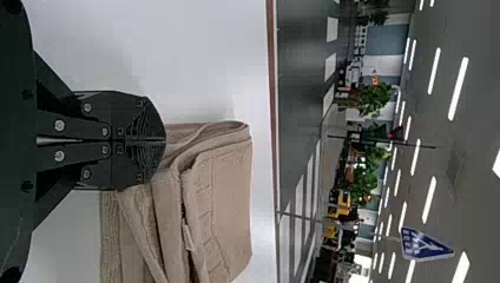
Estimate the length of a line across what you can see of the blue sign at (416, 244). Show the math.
Actual size ~ 45.0 cm
Opposite edges: (401, 244), (443, 244)
Apparent size = 443 - 401 = 42 px
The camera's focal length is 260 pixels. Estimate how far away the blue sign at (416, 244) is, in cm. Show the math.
Depth = focal length * actual size / apparent size = 260 * 45.0 / 42 = 278.6 cm
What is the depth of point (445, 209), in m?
4.99
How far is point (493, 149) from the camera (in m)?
3.55
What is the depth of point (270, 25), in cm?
266.1
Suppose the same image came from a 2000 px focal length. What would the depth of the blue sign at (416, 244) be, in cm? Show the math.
Depth = focal length * actual size / apparent size = 2000 * 45.0 / 42 = 2142.9 cm
